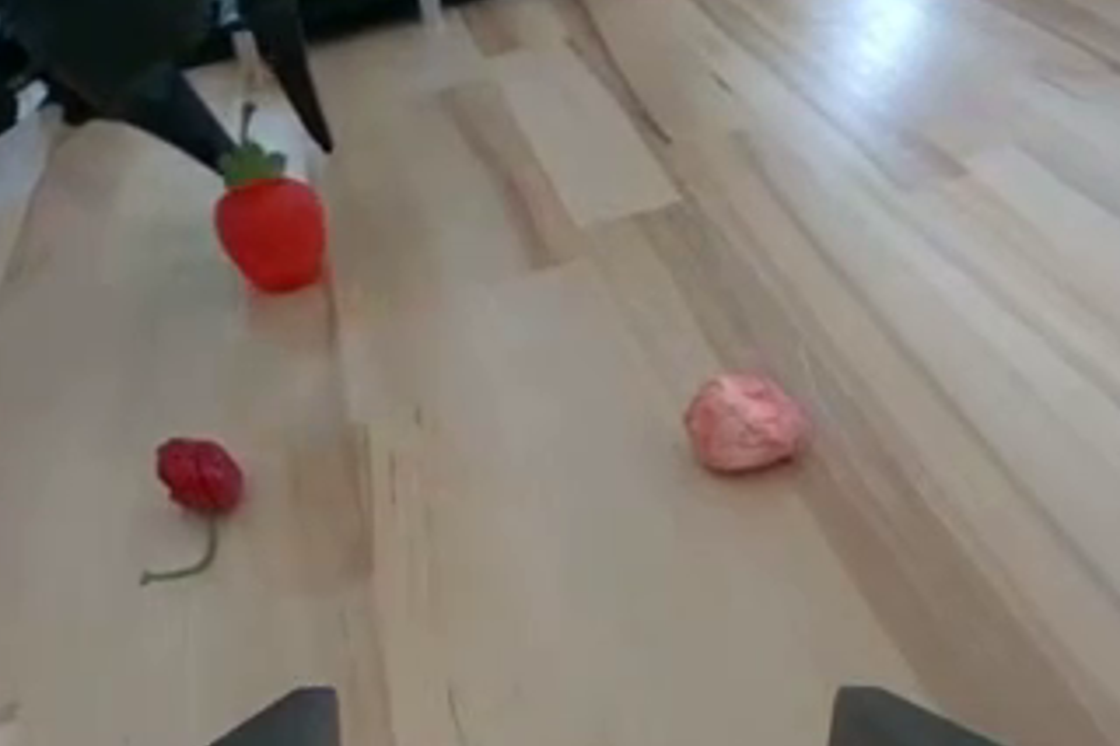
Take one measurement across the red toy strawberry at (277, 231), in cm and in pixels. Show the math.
Real size ≈ 5.4 cm
Opposite edges: (225, 161), (314, 279)
Size in the image = √((314 - 225)² + (279 - 161)²) = 148 px
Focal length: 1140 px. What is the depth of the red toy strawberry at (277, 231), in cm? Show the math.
Distance = focal length · real size / size in the image = 1140 · 5.4 / 148 = 41.6 cm
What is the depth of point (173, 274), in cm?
45.1
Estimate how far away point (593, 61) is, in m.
0.544
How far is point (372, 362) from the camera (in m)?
0.374
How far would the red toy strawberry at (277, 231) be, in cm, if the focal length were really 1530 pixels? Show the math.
Distance = focal length · real size / size in the image = 1530 · 5.4 / 148 = 55.8 cm
